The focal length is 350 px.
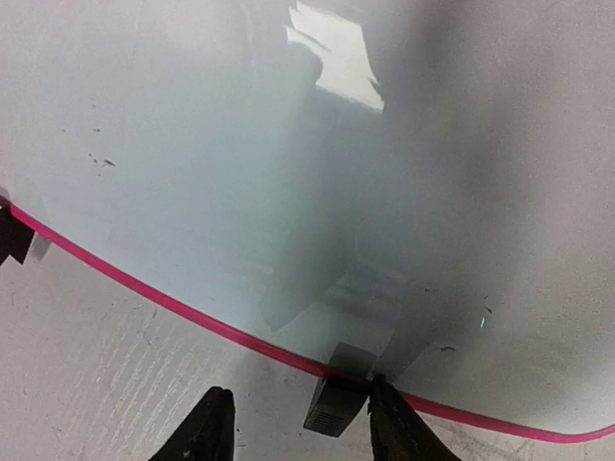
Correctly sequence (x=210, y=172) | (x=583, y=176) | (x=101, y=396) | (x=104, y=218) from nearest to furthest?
(x=583, y=176) < (x=210, y=172) < (x=104, y=218) < (x=101, y=396)

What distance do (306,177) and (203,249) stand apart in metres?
0.036

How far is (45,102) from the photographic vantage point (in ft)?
0.253

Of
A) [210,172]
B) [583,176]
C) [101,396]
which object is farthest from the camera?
[101,396]

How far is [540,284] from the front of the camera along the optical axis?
64 millimetres

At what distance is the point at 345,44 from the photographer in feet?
0.171

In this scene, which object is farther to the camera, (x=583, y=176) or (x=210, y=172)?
(x=210, y=172)

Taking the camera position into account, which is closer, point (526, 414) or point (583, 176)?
point (583, 176)

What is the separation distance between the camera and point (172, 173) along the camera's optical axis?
0.254ft

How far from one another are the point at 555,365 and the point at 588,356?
0.41 inches

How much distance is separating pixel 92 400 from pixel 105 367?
1.8 cm

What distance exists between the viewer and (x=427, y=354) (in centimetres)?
8.6

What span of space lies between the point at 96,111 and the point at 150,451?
0.130 meters

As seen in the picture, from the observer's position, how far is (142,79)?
6.6 centimetres

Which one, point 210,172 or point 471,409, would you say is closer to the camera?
point 210,172

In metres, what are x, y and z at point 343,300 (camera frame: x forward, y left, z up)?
(0.083, -0.009, -0.017)

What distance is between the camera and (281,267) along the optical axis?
83 mm

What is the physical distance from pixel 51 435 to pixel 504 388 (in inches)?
7.44

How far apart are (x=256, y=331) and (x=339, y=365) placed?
2.7cm

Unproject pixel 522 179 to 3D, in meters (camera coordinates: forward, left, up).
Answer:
(0.055, -0.039, 0.009)

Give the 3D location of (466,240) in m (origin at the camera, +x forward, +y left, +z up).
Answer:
(0.065, -0.032, -0.002)

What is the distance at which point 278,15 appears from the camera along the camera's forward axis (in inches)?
2.05

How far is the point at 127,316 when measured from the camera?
0.434 ft
